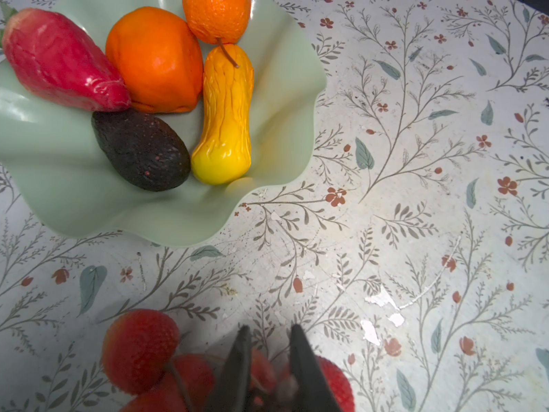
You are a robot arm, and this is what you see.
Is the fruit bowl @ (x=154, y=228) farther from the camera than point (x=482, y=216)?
nope
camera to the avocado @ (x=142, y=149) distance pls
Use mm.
Somewhere near 155 mm.
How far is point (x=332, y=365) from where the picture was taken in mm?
The depth is 128 mm.
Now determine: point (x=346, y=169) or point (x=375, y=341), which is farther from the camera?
Point (x=346, y=169) is more distant.
